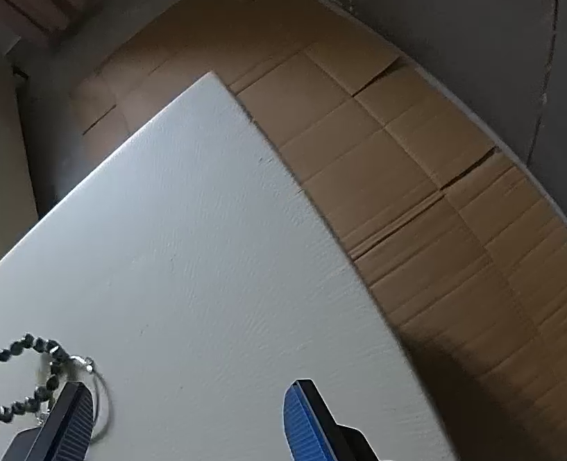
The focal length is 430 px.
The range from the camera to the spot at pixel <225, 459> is 16.8 cm.
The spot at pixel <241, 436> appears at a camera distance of 16.9 cm.
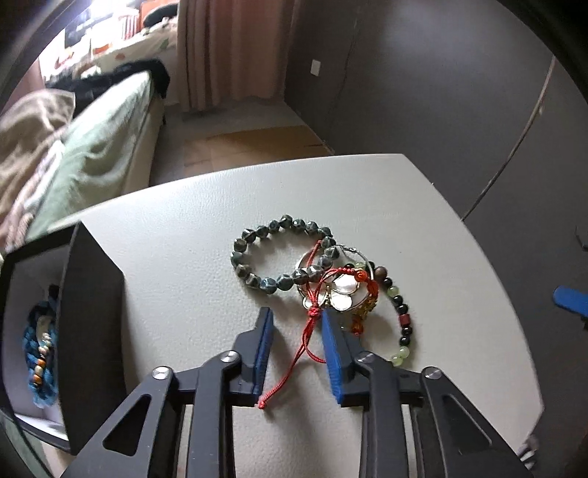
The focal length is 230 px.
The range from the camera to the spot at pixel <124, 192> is 41.1 cm.
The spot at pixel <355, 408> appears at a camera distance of 10.2 cm.
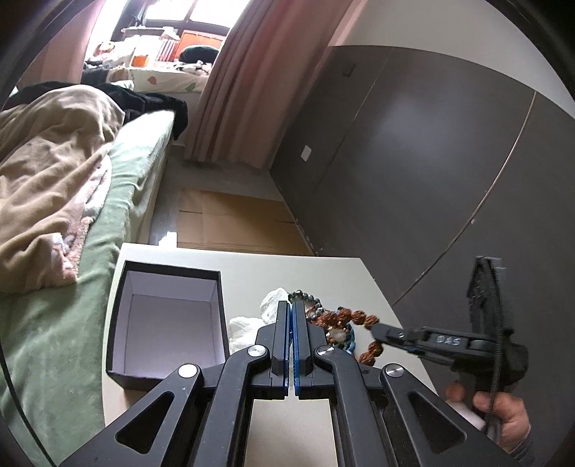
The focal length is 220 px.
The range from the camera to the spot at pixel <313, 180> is 120.5 cm.
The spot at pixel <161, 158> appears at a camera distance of 75.5 cm.
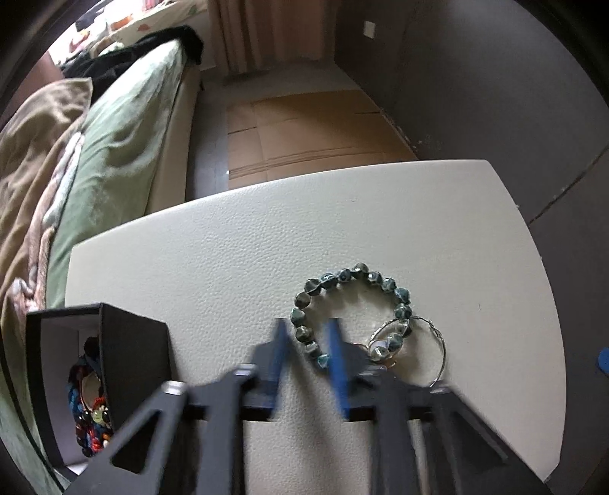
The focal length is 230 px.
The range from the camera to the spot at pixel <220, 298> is 13.2 cm.
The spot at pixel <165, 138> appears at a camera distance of 44.7 cm.
